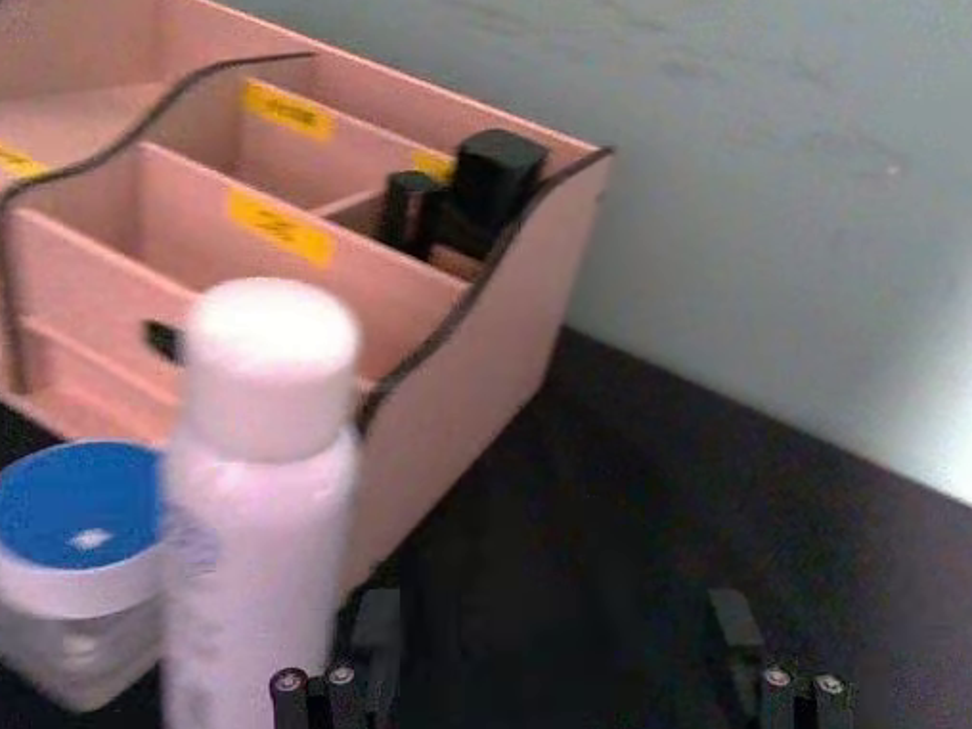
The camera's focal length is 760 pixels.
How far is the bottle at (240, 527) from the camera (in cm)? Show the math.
Real span ~ 4.1 cm
Opposite edges: (164, 526), (350, 529)
Span in pixels = sqrt((350 - 164)**2 + (529 - 526)**2) = 186 px
Distance = focal length * real span / span in pixels = 760 * 4.1 / 186 = 16.8 cm
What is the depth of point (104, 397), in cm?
30.6
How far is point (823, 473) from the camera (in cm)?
41.5
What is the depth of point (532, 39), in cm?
43.1
